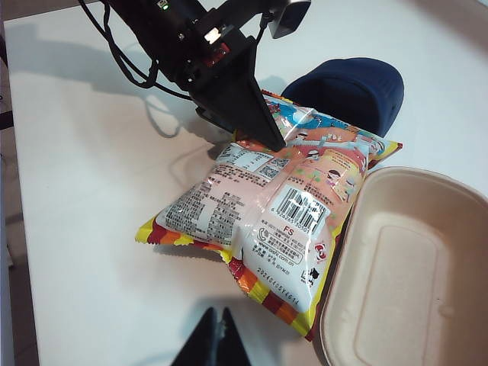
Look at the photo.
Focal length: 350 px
[request] I need the distance between the fingertips and the box seen at (404,267).
[reply] Roughly 9.6 inches
[request] What distance separates the bag seen at (282,207) from the camera?
[reply] Roughly 8.8 inches
[request] How far do the fingertips need to slide left or right to match up with the bag seen at (282,207)?
[reply] Right 1.1 inches
